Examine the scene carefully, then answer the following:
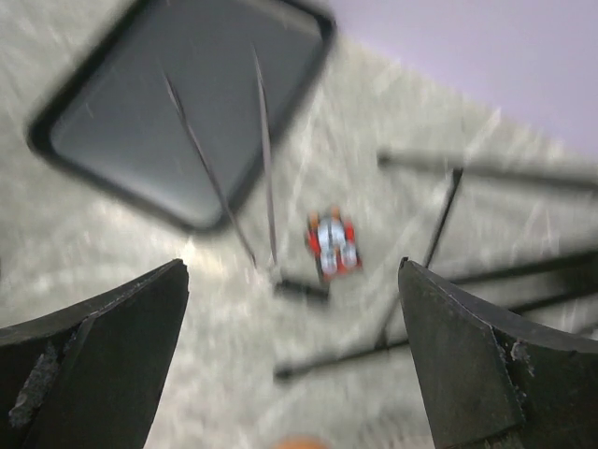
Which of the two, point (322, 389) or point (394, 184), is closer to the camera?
point (322, 389)

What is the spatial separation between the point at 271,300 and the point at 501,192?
320 millimetres

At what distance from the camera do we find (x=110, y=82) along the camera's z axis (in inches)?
17.28

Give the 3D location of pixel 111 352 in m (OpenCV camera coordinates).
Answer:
(-0.049, 0.033, 0.092)

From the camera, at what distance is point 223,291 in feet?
1.292

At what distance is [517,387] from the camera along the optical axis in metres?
0.065

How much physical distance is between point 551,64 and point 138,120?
1.573 ft

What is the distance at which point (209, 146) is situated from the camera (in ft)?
1.422

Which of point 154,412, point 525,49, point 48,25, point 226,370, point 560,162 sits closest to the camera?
point 154,412

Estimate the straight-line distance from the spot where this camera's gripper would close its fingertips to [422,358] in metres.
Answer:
0.059

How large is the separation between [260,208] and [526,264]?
12.97 inches

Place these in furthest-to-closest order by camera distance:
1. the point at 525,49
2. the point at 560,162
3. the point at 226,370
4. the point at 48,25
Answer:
the point at 560,162 → the point at 48,25 → the point at 525,49 → the point at 226,370

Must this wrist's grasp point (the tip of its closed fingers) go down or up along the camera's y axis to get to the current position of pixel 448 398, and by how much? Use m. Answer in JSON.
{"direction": "down", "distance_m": 0.028}

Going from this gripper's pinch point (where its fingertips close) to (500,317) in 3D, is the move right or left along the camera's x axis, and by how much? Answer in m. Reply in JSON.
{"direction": "right", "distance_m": 0.051}

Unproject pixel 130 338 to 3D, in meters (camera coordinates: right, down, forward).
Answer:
(-0.049, 0.032, 0.101)

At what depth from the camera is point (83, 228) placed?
39.3cm

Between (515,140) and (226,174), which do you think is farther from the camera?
(515,140)

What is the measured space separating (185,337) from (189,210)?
0.135 m

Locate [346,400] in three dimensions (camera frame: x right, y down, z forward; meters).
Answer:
(0.041, 0.185, 0.380)

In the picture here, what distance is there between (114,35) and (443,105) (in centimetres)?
42.7

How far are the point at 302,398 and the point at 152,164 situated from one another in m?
0.305

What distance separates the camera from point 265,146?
44.2cm

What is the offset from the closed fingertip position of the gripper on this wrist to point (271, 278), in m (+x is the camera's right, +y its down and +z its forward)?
(-0.033, 0.042, 0.254)

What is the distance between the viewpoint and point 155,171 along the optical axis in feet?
1.372

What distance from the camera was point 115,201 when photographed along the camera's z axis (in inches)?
15.92

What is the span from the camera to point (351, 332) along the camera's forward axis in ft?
1.309

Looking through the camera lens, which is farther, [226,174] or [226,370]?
[226,174]
